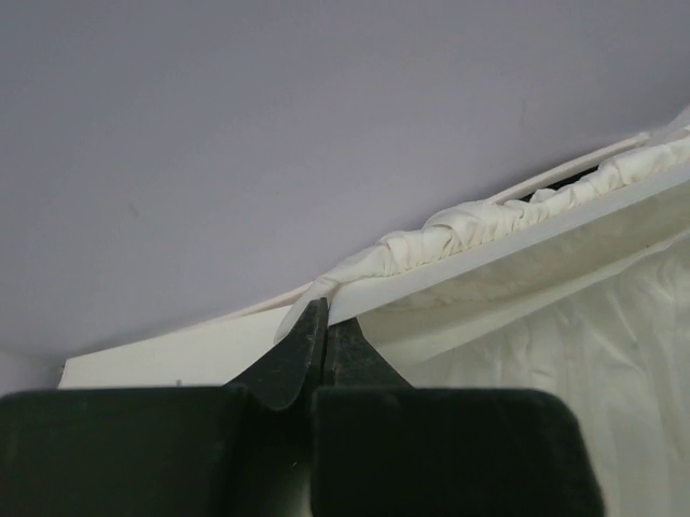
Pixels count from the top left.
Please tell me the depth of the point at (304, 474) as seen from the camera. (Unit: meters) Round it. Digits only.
0.06
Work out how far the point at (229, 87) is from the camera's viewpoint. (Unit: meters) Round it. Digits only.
0.24
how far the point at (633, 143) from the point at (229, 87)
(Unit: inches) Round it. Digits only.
13
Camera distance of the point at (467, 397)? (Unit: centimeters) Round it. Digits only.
3
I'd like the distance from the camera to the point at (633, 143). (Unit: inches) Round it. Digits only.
14
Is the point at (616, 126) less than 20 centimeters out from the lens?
No.
